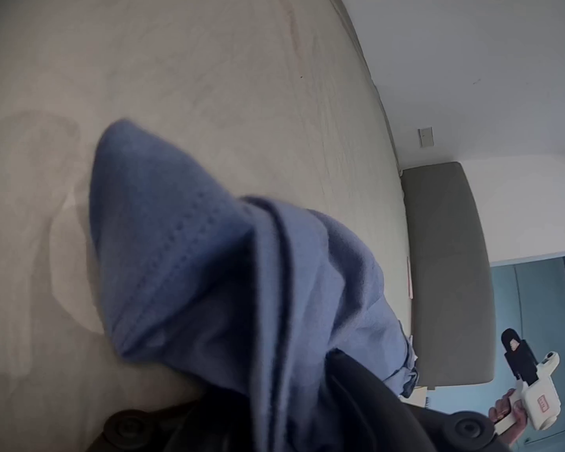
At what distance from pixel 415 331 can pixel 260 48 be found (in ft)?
4.279

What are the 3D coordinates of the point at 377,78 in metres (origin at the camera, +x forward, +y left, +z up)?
(1.017, -0.514, 0.849)

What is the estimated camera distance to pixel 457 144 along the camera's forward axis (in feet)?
3.928

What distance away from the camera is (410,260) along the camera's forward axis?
117.6cm

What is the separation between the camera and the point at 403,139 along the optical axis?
132.8 centimetres

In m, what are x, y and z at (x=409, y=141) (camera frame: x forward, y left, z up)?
(1.329, -0.870, 0.607)

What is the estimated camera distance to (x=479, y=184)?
3.768 feet

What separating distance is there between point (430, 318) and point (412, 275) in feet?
0.916

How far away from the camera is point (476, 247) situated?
37.92 inches

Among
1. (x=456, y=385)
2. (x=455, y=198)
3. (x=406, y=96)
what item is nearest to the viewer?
(x=456, y=385)

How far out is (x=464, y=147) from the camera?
1195 millimetres

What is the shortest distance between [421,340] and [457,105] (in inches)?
55.71

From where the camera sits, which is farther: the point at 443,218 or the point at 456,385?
the point at 443,218

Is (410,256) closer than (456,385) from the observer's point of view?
No

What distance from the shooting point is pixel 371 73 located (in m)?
0.998

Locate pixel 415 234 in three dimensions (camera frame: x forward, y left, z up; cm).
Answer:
(122.9, -83.2, -4.3)

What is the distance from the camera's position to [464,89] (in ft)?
2.795

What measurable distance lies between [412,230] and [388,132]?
2.071ft

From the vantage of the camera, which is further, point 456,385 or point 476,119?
point 476,119

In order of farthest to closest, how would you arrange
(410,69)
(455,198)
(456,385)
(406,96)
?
(455,198)
(406,96)
(410,69)
(456,385)

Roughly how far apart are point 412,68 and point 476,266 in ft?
3.820

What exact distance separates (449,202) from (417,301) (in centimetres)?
70.2

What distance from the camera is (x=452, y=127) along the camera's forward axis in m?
1.107
